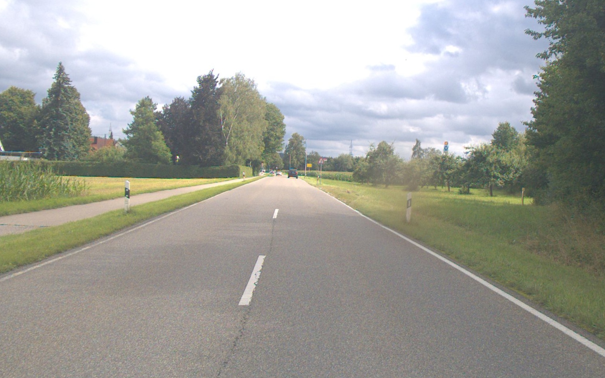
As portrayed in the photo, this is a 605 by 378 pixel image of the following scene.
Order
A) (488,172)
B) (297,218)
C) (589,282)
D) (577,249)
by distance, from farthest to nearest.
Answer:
(488,172)
(297,218)
(577,249)
(589,282)

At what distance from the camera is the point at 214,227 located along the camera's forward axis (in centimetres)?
1605

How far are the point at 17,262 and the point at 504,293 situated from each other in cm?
708

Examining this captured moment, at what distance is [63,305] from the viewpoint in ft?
23.9

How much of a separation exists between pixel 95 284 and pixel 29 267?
6.26 feet

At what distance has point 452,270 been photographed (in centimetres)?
968

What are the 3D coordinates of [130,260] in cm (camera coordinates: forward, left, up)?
(1069, 282, -112)

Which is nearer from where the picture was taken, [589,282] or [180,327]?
[180,327]

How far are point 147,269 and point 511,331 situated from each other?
221 inches

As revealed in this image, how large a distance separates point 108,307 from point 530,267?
21.5 ft

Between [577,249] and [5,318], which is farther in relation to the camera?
[577,249]

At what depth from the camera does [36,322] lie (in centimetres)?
648

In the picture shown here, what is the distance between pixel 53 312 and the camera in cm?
685

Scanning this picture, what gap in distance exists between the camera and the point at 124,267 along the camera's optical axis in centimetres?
991

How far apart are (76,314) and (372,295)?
3354mm

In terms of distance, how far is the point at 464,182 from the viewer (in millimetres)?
74525

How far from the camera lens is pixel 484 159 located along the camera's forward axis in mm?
75766

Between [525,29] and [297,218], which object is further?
[297,218]

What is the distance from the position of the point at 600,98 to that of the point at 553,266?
5552 mm

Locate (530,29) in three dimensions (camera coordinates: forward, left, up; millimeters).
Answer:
(17490, -6376, 4250)

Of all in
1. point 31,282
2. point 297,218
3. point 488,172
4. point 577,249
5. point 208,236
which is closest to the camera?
point 31,282

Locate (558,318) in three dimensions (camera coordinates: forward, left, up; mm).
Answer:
(6691, -2719, -1314)

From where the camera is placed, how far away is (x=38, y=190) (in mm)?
28701
